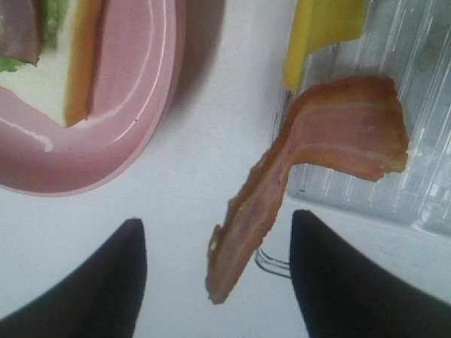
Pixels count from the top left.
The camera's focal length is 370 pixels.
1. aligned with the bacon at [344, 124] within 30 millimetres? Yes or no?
no
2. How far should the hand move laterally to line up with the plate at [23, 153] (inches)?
left by 4.6
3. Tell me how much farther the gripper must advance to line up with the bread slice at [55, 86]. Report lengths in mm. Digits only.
95
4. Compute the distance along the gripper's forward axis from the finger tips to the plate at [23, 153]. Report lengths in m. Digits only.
0.122
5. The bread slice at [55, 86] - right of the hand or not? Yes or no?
no
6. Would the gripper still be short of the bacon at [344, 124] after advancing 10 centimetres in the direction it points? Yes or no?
no
